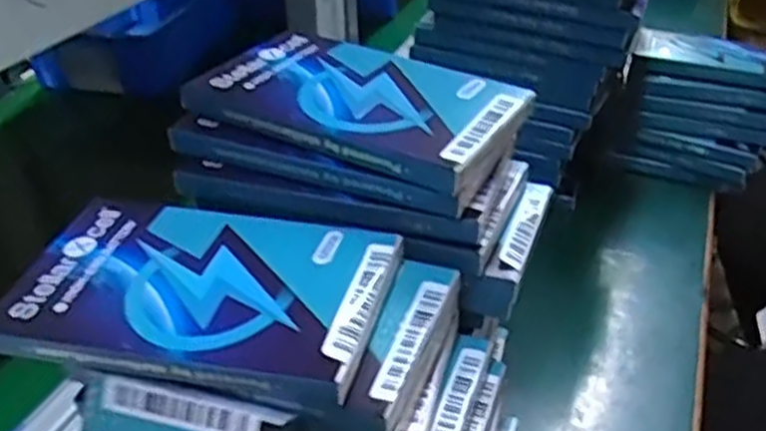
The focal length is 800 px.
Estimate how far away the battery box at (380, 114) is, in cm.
34.8
